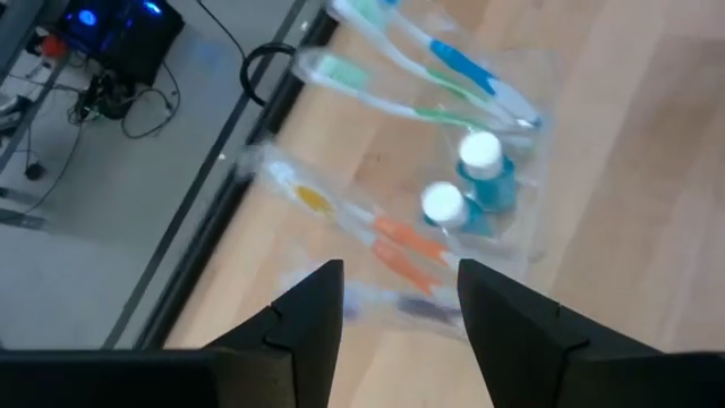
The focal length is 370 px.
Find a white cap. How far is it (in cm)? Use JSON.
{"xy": [479, 149], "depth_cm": 20.4}
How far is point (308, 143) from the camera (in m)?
0.379
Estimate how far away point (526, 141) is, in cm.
29.0
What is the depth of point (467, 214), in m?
0.214
